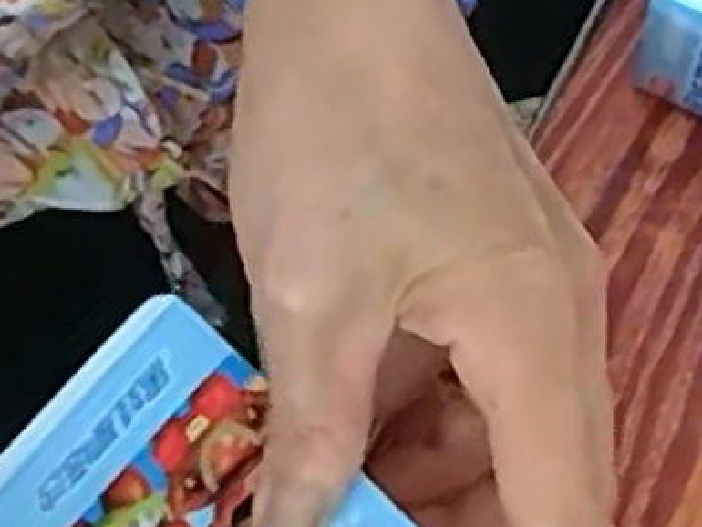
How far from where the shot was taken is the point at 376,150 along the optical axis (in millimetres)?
231

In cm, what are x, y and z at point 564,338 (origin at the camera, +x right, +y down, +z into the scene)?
(4.0, 1.4, 21.9)

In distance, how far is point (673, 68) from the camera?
0.297 m

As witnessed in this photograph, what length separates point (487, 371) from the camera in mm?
221

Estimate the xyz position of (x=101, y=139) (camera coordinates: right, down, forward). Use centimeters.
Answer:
(-6.7, -3.6, 35.2)

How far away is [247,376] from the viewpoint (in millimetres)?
283

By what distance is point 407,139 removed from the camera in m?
0.230

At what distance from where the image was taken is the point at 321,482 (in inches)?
9.83

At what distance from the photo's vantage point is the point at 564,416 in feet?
0.707

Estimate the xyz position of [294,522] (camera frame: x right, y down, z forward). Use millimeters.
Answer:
(-9, 50, 252)

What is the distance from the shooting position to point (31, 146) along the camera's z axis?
35.1 cm

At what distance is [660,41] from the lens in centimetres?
29.0
